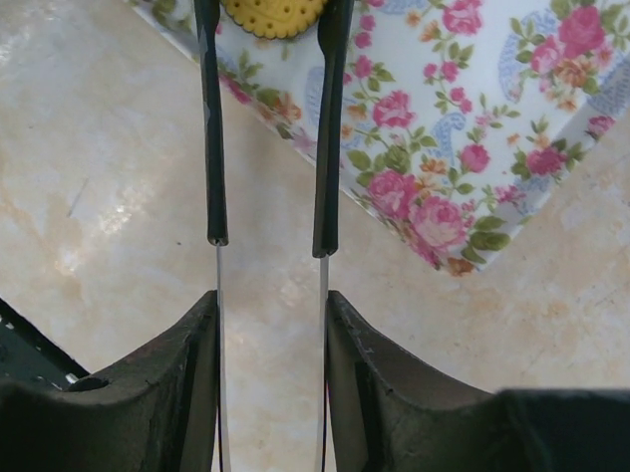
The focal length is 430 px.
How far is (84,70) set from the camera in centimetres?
17.7

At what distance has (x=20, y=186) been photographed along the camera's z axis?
181mm

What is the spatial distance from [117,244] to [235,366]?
0.285 feet

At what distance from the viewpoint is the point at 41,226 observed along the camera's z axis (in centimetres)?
18.7

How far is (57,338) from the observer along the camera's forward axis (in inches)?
7.83

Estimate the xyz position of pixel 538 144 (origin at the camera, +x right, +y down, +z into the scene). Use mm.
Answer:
(115, -47, 230)

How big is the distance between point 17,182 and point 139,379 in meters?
0.15

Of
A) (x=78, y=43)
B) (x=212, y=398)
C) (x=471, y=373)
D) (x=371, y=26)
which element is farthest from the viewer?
(x=471, y=373)

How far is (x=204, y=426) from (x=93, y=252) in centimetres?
13.1

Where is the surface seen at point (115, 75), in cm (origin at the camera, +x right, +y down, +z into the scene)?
(-8.6, -7.0, 18.1)

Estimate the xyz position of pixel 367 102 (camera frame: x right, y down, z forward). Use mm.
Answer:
(24, -63, 204)

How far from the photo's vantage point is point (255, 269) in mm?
214

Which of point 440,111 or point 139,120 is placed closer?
point 139,120

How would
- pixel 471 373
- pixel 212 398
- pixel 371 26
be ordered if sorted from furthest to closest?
pixel 471 373 > pixel 371 26 > pixel 212 398

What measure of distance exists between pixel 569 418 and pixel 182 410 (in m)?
0.06

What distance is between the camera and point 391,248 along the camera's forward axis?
228 mm

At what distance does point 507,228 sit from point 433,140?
0.194 ft

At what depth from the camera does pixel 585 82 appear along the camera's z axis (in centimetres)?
22.7

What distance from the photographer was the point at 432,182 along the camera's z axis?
0.22 meters

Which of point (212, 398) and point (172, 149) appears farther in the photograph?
point (172, 149)

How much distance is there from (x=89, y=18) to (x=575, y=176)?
0.831 ft

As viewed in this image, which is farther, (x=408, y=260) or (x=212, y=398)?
(x=408, y=260)

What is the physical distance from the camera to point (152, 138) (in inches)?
7.47
